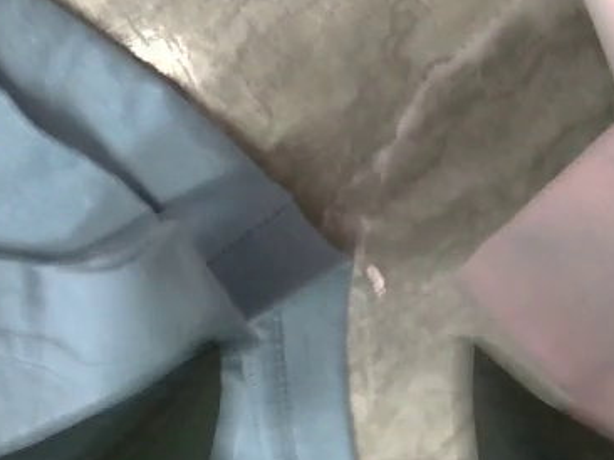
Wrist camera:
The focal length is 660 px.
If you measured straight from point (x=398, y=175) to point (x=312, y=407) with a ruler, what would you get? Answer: roughly 0.073 m
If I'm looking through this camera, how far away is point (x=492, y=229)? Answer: roughly 0.171 m
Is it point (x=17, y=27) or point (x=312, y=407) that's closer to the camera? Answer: point (x=17, y=27)
